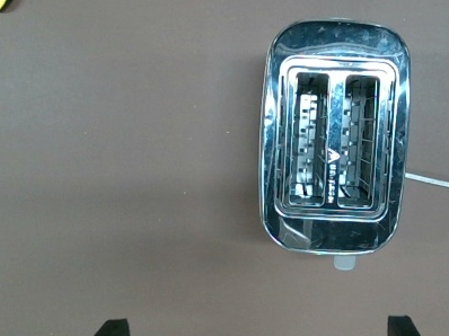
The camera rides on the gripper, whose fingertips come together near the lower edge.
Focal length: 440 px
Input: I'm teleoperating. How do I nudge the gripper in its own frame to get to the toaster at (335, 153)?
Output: 0.064 m right / 0.038 m up / 0.306 m forward
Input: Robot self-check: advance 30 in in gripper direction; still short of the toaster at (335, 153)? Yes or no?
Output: no
